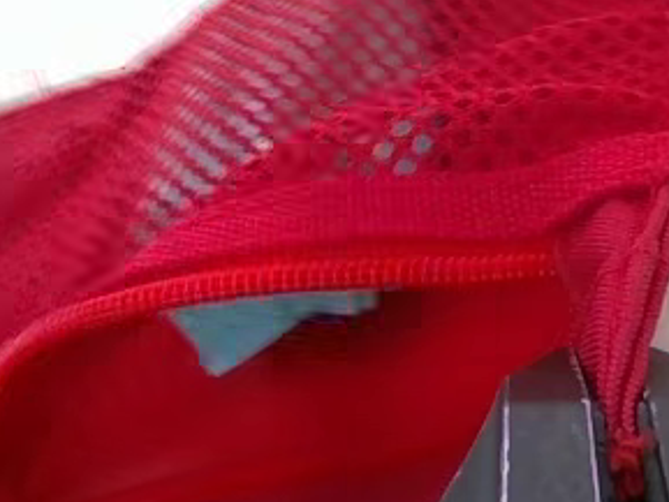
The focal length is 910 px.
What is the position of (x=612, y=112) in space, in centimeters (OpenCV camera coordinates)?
(3.6, -1.8, 11.4)

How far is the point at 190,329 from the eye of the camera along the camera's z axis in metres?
0.14

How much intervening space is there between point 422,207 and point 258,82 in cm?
4.8

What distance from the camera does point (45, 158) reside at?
0.20 meters

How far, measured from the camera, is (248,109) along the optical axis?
0.495 ft

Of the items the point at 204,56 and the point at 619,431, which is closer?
the point at 619,431

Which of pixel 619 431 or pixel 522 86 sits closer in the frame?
pixel 619 431

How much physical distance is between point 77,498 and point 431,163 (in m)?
0.07

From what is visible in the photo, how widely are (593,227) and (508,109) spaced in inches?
1.02

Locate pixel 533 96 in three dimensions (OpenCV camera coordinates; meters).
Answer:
(0.026, -0.021, 0.119)

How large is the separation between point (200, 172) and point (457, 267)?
5.7cm

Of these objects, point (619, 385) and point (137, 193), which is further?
point (137, 193)

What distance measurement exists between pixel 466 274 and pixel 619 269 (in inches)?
0.91

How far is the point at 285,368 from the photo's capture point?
0.14 meters

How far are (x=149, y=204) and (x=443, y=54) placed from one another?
0.178 feet

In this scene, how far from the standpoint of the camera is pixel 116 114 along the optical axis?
0.19 meters

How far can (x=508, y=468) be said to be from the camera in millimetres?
66

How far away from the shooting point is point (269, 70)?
154 mm

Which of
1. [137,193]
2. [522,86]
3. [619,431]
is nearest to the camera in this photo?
[619,431]

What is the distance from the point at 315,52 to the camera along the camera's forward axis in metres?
0.15

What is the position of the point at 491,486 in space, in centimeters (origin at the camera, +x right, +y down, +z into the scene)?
(1.2, 1.7, 6.5)

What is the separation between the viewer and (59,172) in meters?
0.20

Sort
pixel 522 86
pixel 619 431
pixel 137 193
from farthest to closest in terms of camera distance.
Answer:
pixel 137 193 > pixel 522 86 > pixel 619 431
